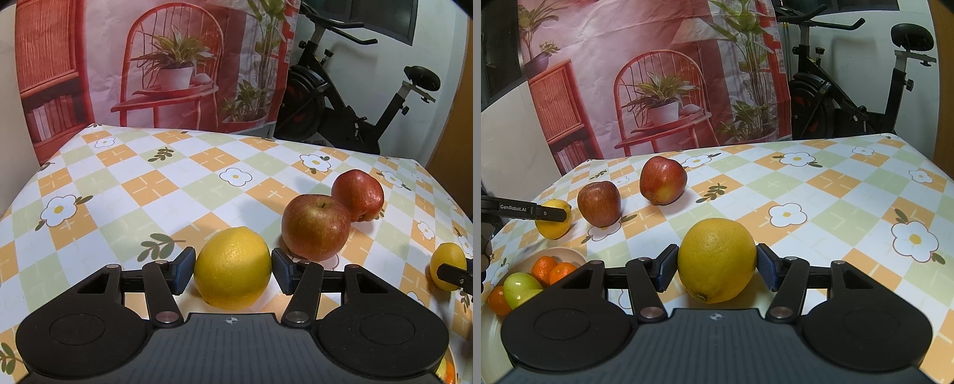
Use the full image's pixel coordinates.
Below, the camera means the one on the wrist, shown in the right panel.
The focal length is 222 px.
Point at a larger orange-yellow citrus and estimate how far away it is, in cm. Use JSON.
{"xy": [716, 260], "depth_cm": 11.6}
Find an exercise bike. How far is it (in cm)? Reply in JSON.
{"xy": [814, 109], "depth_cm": 108.5}
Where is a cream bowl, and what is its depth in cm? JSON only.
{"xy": [567, 254], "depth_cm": 19.9}
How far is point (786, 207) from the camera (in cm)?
23.2
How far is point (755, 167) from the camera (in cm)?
33.5
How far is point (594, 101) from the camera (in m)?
0.737
